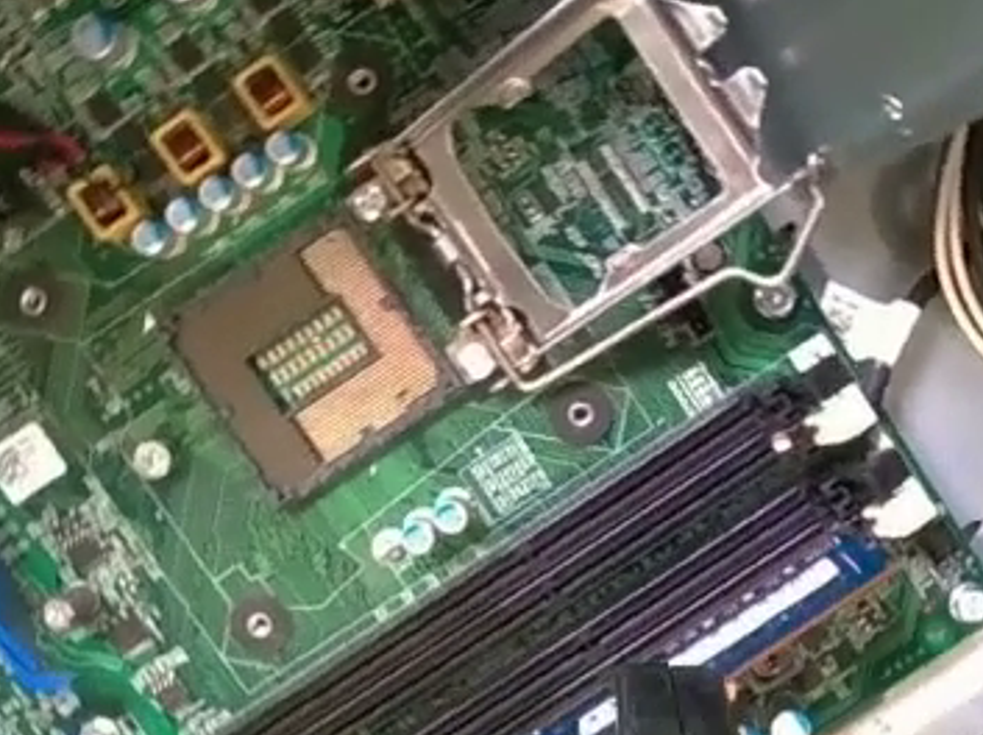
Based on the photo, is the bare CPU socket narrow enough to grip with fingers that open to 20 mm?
No
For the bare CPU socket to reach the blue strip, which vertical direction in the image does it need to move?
Down
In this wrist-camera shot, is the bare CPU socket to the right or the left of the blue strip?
Left
